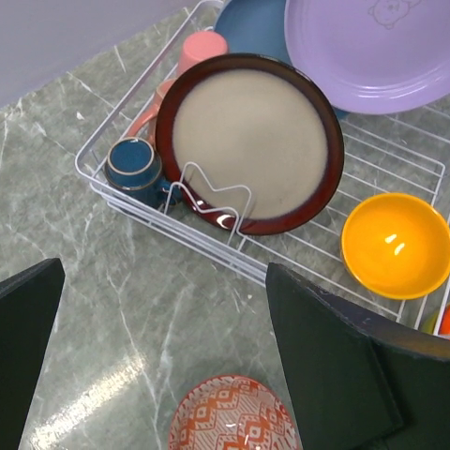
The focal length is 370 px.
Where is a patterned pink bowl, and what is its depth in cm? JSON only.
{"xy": [230, 412], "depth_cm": 37.9}
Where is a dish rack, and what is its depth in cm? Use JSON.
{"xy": [395, 154], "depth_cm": 51.7}
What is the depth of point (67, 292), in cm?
44.1
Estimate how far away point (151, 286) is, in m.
0.444
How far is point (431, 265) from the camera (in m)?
0.381
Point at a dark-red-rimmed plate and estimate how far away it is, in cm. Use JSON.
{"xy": [242, 116], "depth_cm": 37.3}
